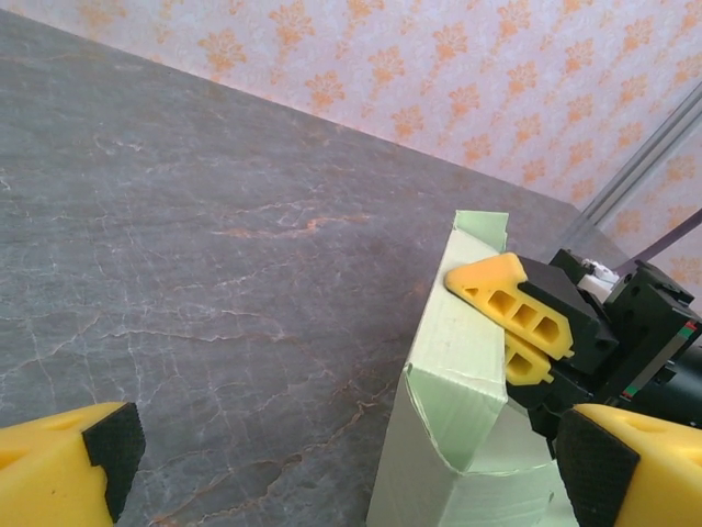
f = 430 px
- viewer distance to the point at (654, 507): 67 mm
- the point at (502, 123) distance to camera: 712 mm
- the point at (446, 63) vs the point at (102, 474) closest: the point at (102, 474)
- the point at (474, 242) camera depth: 289 mm
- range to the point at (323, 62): 578 mm
